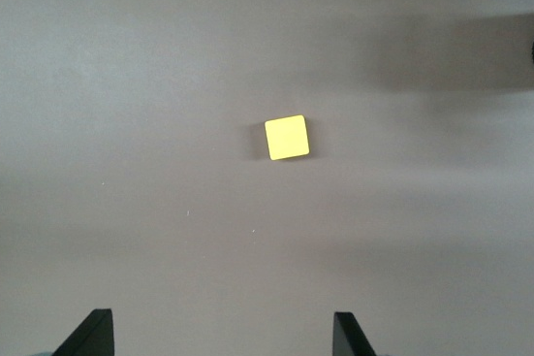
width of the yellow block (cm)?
A gripper closing on the yellow block needs an opening of about 5.0 cm.
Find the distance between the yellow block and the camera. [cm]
From the viewpoint of this photo, the yellow block is 47.5 cm away.
